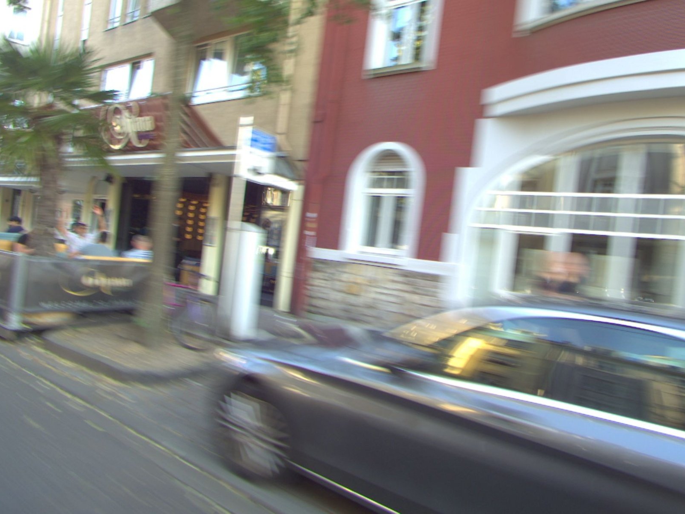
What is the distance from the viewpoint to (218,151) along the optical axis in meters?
8.98

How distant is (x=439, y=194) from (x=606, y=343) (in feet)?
19.0

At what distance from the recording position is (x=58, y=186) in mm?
6206

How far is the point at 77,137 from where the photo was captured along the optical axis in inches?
266

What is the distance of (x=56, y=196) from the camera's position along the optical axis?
615 centimetres

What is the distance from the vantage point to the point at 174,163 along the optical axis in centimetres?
527

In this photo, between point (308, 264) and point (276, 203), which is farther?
point (276, 203)

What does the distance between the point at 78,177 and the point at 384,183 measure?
424 inches

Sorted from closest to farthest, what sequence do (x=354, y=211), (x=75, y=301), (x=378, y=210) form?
(x=75, y=301)
(x=354, y=211)
(x=378, y=210)

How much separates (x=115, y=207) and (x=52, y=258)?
8.63 m

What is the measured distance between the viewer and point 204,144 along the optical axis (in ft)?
35.3

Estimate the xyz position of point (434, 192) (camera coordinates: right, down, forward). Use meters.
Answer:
(1.64, -1.09, 7.42)

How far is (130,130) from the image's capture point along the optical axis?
415 inches

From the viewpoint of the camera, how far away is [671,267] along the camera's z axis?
6461 millimetres

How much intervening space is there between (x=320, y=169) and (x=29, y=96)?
15.5 ft

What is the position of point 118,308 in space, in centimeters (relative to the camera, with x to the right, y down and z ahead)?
(-328, 73, 644)

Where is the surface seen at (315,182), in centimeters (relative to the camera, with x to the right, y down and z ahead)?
(-54, -147, 880)

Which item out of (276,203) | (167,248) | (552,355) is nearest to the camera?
(552,355)

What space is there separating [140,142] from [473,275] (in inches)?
384

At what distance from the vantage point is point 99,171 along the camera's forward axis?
6654mm

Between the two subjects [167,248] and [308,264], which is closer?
[167,248]

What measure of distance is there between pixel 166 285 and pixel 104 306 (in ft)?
5.27

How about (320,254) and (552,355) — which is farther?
(320,254)
